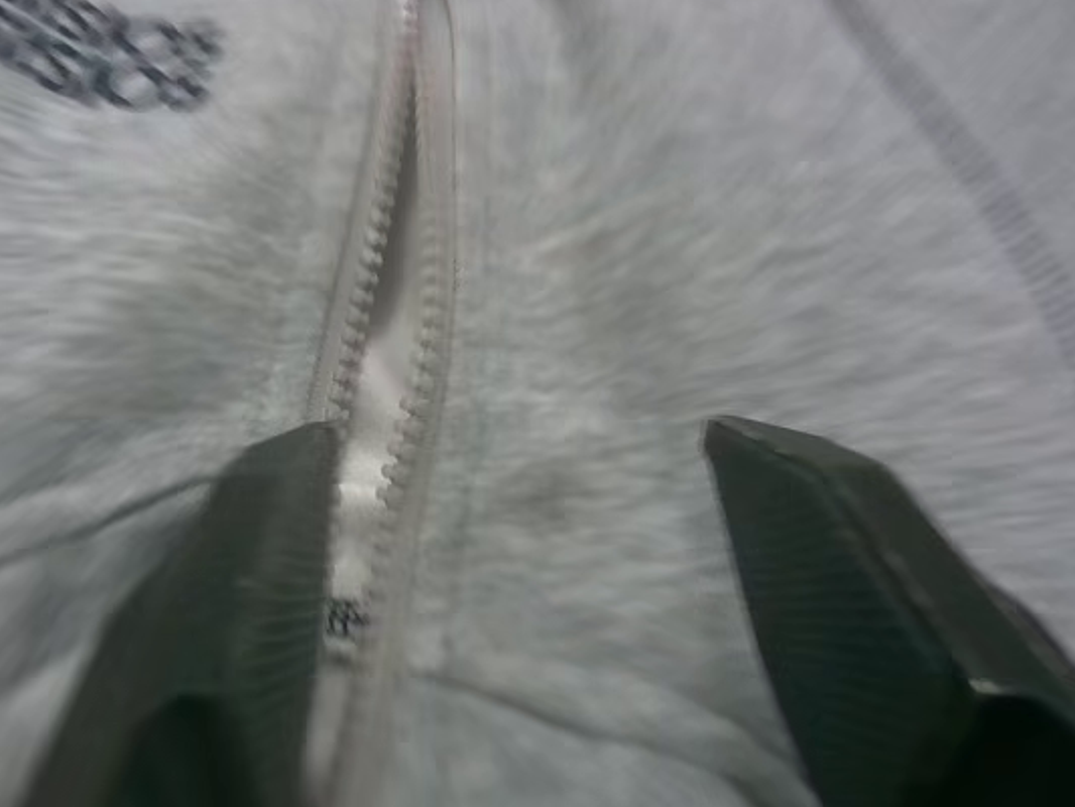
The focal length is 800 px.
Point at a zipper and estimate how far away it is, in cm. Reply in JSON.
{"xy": [366, 600], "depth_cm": 10.2}
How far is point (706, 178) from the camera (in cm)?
12.4
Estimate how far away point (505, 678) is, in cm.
10.0
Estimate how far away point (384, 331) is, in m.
0.125
